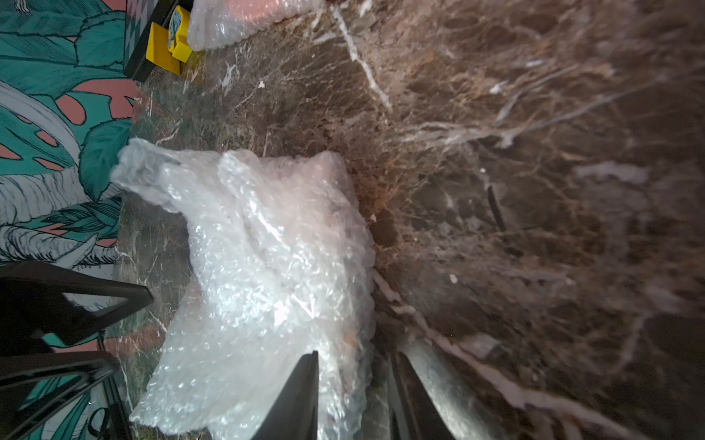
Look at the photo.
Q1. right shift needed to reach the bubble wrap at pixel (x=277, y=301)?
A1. Nope.

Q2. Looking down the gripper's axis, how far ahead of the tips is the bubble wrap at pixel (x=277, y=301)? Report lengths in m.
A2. ~0.037 metres.

